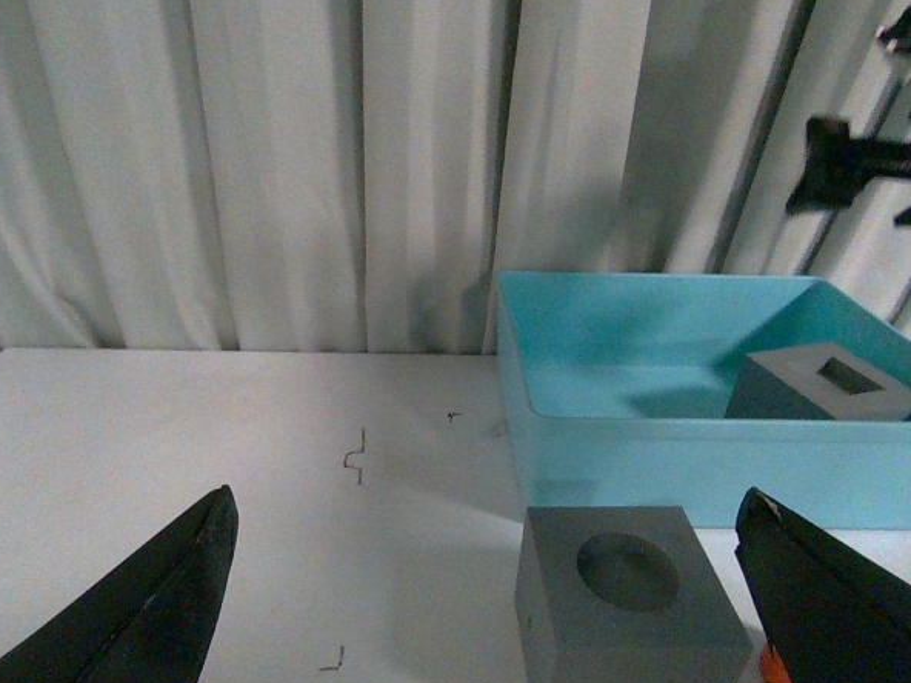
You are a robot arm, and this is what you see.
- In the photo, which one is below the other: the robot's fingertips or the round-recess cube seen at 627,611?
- the round-recess cube seen at 627,611
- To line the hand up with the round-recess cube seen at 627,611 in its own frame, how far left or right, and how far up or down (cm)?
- 8.9 centimetres right; 17.3 centimetres down
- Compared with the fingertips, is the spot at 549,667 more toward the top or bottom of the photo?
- bottom
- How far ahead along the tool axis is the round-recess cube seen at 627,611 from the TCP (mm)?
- 112 millimetres
